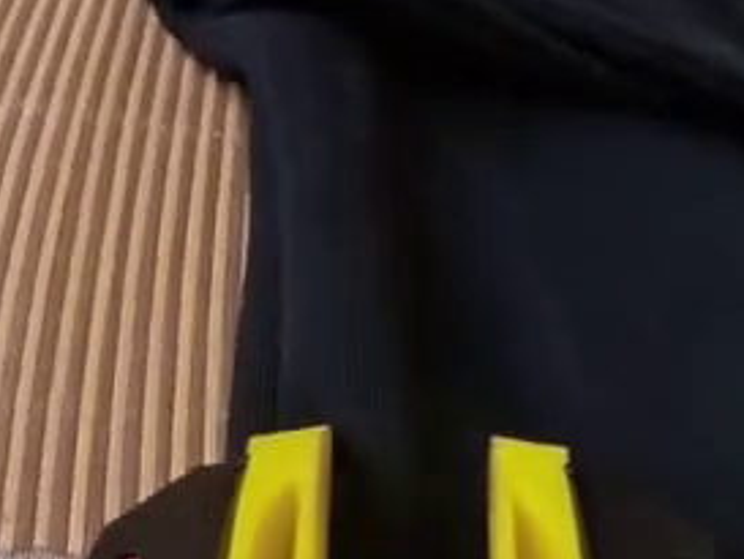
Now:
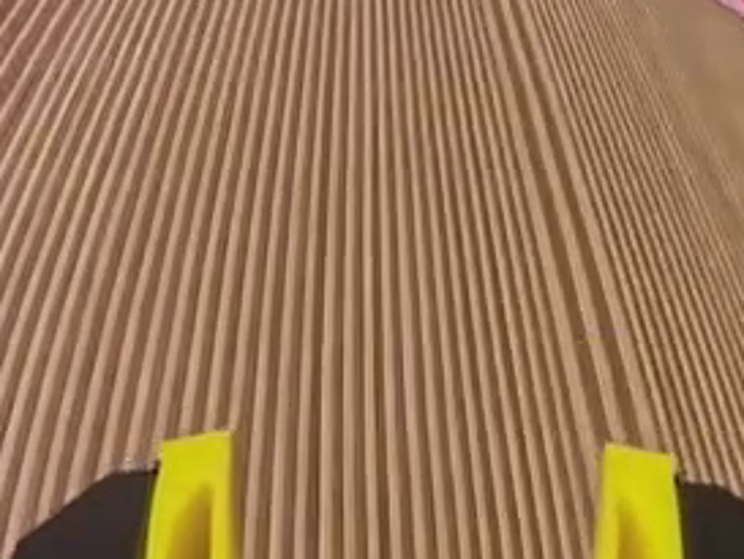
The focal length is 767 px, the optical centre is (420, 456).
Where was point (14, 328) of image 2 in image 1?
out of view
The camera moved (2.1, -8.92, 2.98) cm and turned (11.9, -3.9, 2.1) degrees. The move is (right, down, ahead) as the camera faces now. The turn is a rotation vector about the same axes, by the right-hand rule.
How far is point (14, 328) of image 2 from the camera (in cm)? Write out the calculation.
In image 1: out of view, so can't triangulate
Depth by eye ≈ 25.3 cm
